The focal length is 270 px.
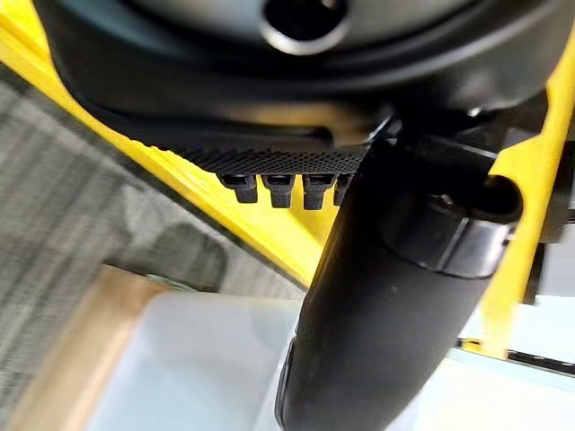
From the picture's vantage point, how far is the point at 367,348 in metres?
0.065

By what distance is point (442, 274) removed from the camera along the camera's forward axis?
0.055 m

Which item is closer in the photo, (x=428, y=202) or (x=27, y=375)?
(x=428, y=202)

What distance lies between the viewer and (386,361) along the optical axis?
66mm

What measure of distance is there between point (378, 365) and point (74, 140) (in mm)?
577

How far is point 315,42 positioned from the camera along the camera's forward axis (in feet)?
0.142

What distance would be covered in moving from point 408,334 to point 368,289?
0.049ft

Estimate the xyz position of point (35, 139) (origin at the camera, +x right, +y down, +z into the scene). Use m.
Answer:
(-0.407, -0.134, 0.411)

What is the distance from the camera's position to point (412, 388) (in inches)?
2.75

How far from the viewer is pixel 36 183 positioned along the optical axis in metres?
0.416

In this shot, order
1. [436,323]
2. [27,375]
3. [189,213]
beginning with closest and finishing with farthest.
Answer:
[436,323], [27,375], [189,213]

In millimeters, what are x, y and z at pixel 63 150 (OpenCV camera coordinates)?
(-386, -124, 439)

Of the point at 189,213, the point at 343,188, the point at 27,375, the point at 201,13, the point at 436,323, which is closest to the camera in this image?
the point at 201,13

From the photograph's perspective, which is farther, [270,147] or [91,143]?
[91,143]

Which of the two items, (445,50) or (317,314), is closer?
(445,50)

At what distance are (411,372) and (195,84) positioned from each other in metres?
0.079

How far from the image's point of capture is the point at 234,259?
0.712 m

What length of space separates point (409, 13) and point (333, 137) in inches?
0.93

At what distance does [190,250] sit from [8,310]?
0.295 meters

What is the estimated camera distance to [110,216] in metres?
0.495

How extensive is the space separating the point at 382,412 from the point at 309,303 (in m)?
0.037

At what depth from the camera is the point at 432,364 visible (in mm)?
66

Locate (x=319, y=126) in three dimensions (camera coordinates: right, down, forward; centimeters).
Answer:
(0.4, -2.0, 5.5)
